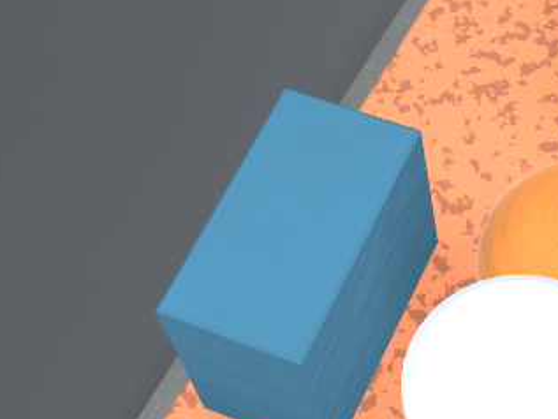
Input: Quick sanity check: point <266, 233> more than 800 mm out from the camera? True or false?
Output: False
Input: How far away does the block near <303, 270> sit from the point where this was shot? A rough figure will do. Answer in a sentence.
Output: From the lens, the block near <303, 270> is about 495 mm away.
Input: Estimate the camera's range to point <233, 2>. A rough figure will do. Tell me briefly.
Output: The picture puts point <233, 2> at a depth of 1242 mm.
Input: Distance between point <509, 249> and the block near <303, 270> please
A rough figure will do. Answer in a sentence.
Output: The actual distance between point <509, 249> and the block near <303, 270> is close to 70 mm.
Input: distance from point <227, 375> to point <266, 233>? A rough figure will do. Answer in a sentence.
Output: The vector from point <227, 375> to point <266, 233> has a length of 52 mm.
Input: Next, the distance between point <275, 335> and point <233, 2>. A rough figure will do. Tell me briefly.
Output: Between point <275, 335> and point <233, 2>, the distance is 786 mm.
